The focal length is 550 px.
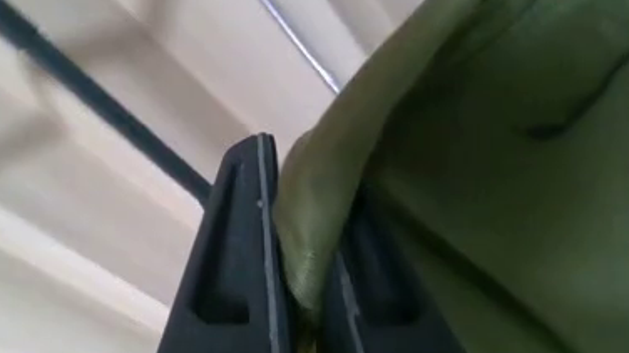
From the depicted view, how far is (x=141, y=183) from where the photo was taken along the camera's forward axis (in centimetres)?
73.5

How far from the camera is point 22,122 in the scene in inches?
24.36

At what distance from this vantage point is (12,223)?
680 millimetres

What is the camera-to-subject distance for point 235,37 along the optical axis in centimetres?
63.6

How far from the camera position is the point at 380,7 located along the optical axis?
2.244ft

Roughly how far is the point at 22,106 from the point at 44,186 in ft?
0.381

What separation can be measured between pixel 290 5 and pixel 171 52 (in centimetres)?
15.0

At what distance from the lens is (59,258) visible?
2.460ft

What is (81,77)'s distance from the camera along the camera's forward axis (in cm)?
42.0

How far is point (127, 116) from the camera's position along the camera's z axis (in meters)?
0.452

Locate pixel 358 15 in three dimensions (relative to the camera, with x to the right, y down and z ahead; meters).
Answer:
(0.050, -0.196, 0.683)

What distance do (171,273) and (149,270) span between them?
0.037 meters

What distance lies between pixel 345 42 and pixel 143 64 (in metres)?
0.243

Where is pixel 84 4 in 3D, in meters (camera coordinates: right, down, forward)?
(-0.250, -0.187, 0.566)

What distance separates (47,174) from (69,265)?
0.542 ft

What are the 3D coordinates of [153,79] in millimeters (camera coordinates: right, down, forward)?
(-197, -117, 642)

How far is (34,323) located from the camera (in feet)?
2.635
